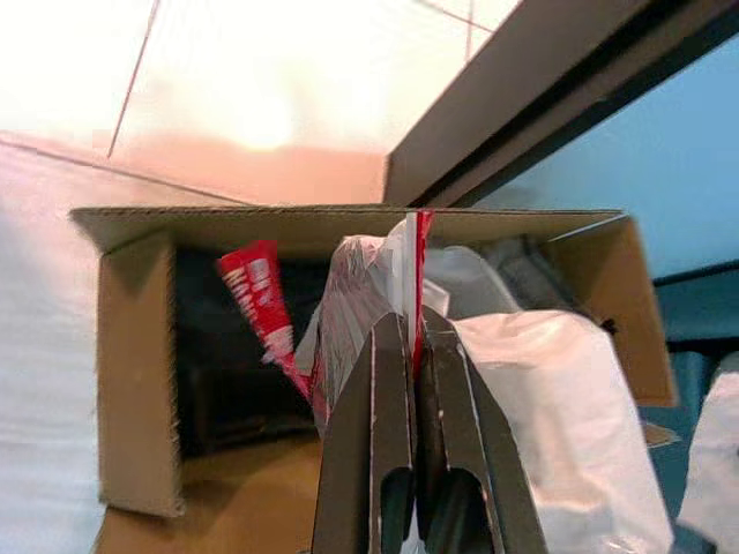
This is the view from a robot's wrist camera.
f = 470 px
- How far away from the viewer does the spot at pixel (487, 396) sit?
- 7.9 cm
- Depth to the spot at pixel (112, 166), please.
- 61.9 cm
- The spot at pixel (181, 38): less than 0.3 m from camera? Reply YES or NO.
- NO
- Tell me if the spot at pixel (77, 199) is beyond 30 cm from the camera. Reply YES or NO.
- YES
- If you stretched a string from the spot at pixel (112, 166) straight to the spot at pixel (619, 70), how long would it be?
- 59.6 cm
